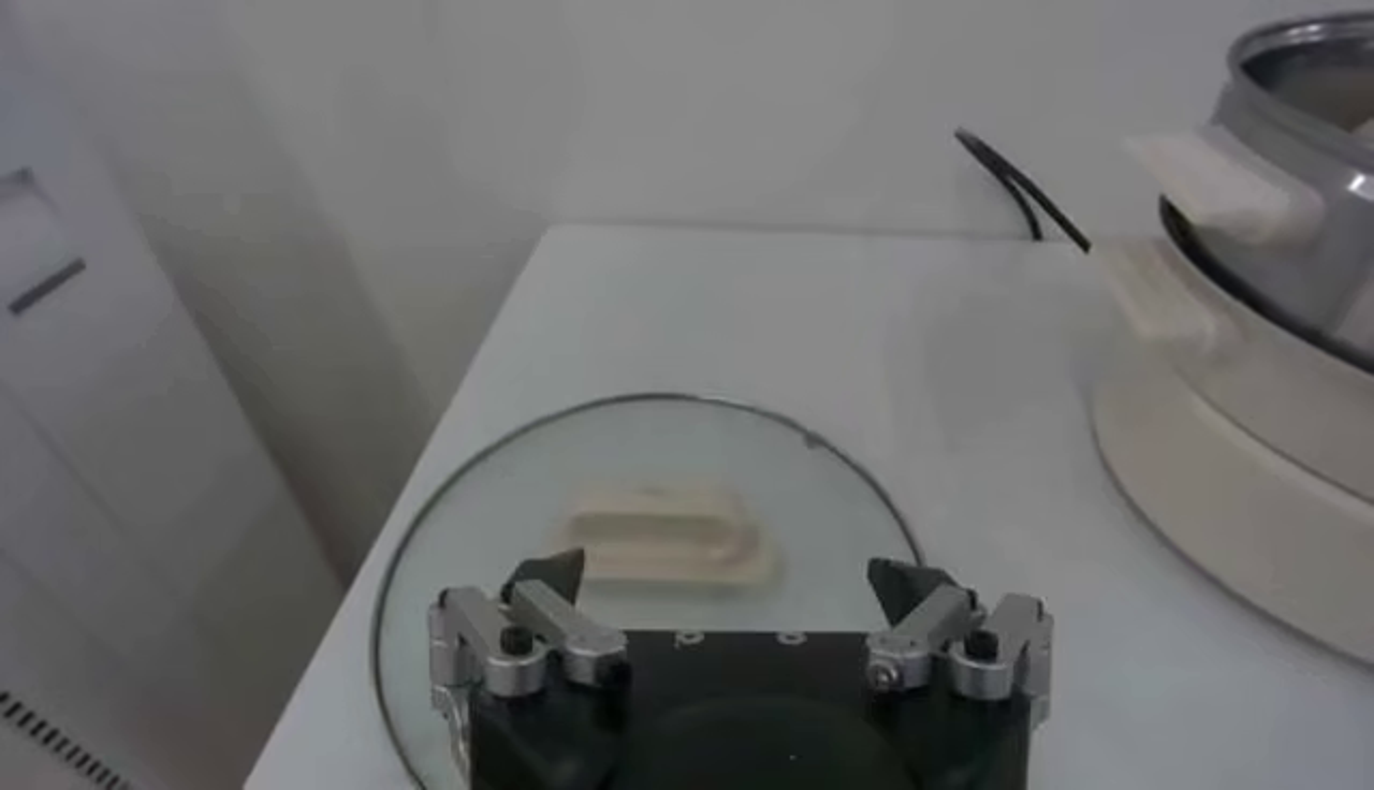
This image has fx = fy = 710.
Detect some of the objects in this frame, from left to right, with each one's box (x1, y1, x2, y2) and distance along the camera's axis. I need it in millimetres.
- white cabinet: [0, 41, 341, 788], 601 mm
- glass pot lid: [371, 393, 919, 790], 399 mm
- black power cord: [955, 129, 1093, 253], 563 mm
- white electric cooking pot: [1093, 13, 1374, 663], 331 mm

